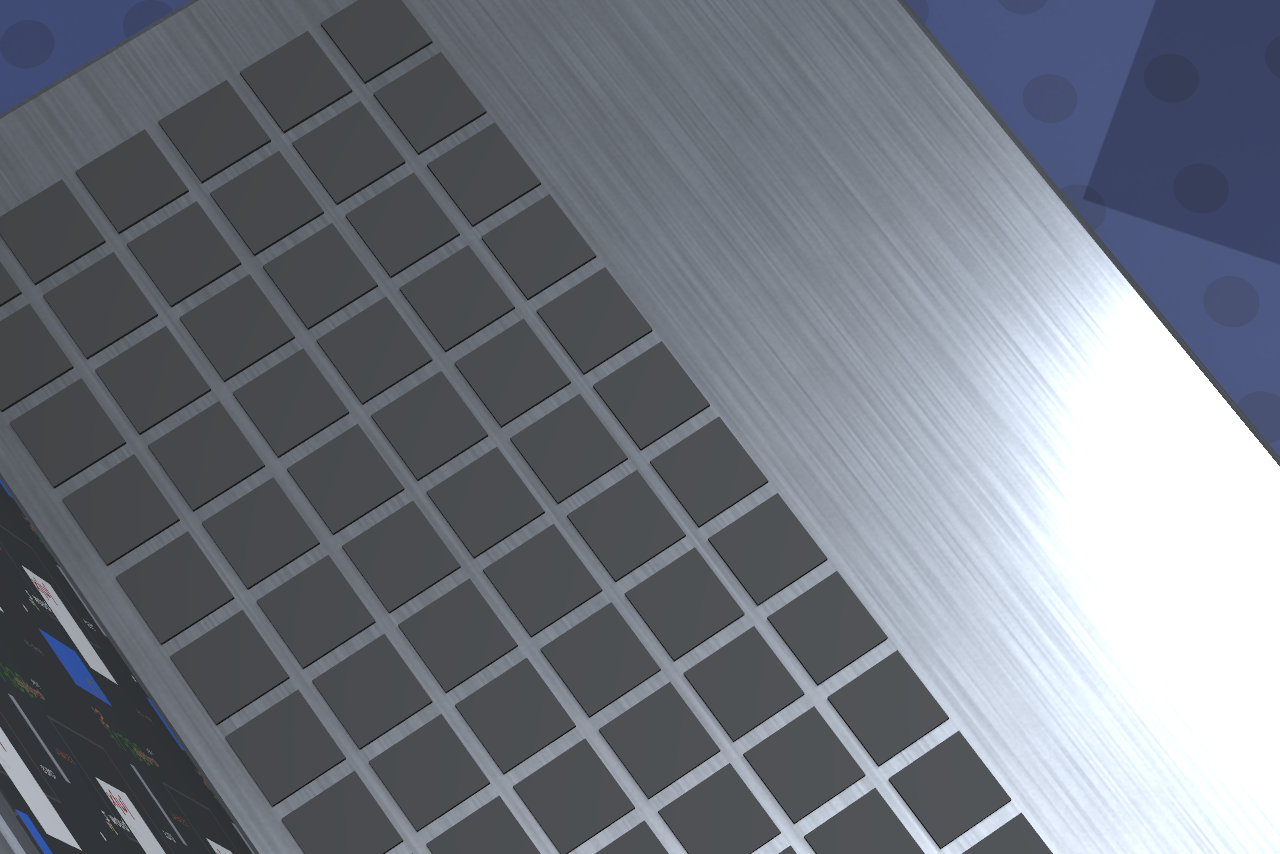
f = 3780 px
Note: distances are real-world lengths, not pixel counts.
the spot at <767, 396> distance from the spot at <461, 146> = 3.1in
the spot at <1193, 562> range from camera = 27.8in
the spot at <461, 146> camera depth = 29.1in
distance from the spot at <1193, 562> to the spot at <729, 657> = 3.5in
